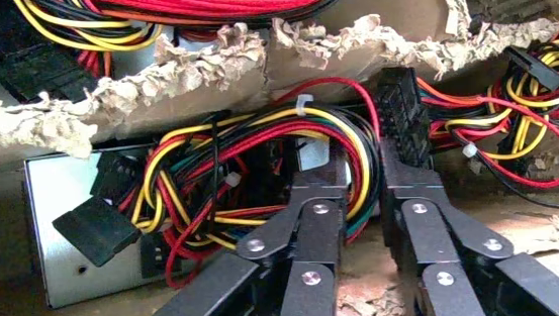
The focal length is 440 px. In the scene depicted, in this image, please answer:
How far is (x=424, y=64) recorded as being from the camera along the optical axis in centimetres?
15.2

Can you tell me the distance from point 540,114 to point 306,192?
108 mm

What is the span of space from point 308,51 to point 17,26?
0.328 ft

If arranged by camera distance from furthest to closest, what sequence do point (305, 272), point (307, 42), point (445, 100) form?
1. point (445, 100)
2. point (307, 42)
3. point (305, 272)

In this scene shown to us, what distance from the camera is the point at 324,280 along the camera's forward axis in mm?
87

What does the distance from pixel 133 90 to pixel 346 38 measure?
65 millimetres

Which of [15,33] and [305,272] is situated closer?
[305,272]

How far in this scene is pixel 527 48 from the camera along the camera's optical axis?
17.1 cm

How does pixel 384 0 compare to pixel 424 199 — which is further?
pixel 384 0

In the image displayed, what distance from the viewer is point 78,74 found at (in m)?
0.156

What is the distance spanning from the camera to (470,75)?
20.2cm

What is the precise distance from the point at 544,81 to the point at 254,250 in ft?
0.425

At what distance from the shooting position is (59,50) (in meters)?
0.158

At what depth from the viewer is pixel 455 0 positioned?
155mm

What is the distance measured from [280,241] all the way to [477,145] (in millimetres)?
148

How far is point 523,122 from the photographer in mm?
174

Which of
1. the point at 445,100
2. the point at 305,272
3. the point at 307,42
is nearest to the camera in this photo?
the point at 305,272

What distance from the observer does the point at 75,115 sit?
0.372 feet

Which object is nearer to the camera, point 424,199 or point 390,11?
point 424,199

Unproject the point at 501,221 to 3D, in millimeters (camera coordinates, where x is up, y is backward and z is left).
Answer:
(-28, -180, -96)

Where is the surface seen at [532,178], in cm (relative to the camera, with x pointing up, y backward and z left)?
(-1.0, -19.4, -11.9)

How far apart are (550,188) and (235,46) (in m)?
0.160

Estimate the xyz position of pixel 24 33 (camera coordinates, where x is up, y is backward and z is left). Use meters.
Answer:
(0.042, -0.157, 0.085)
